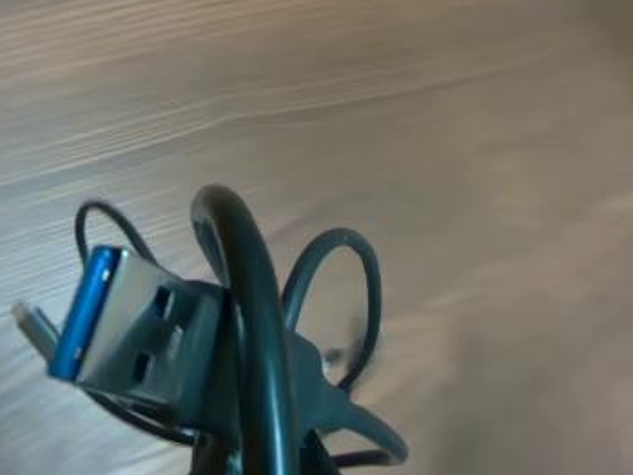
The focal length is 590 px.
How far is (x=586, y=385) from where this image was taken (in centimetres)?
63.6

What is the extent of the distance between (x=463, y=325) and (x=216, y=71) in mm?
335

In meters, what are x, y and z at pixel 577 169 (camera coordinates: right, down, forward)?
(0.323, -0.085, 0.753)

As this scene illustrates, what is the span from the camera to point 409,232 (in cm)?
58.5

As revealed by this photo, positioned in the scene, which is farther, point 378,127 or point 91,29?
point 378,127

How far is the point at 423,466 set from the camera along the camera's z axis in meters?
0.508

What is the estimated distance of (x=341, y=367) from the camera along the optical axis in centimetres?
49.9

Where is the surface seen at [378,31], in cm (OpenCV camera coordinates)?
(6.8, -23.0, 65.9)

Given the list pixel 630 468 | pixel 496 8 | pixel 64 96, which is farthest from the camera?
pixel 496 8

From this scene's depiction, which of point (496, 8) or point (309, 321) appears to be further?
point (496, 8)

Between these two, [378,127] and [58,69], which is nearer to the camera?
[58,69]

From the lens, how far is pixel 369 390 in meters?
0.506

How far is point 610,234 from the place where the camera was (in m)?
0.740

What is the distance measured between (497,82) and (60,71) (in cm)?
51.0

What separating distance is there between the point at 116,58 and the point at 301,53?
190 millimetres

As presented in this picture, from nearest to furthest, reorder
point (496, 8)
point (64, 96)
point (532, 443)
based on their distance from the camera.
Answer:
point (64, 96) → point (532, 443) → point (496, 8)

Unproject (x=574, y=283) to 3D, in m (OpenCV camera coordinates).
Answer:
(0.286, 0.051, 0.679)

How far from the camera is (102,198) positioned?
0.445m

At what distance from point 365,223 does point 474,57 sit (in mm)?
303

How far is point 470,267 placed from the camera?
61.0 cm

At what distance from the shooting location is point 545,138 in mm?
742

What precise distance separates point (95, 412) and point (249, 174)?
23.2 centimetres

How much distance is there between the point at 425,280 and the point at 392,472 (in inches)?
7.00
